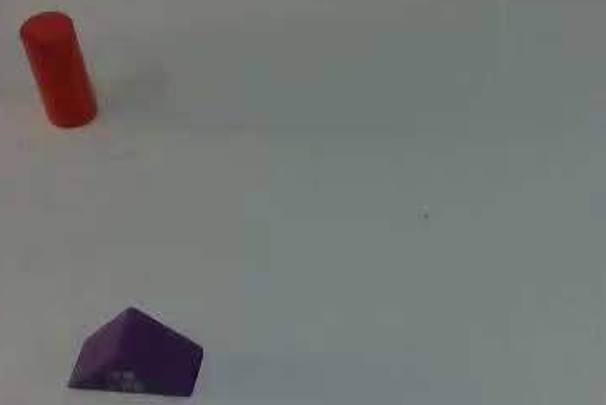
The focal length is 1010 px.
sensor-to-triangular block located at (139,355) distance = 46 cm
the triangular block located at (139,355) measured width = 4 cm
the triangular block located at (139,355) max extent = 6 cm
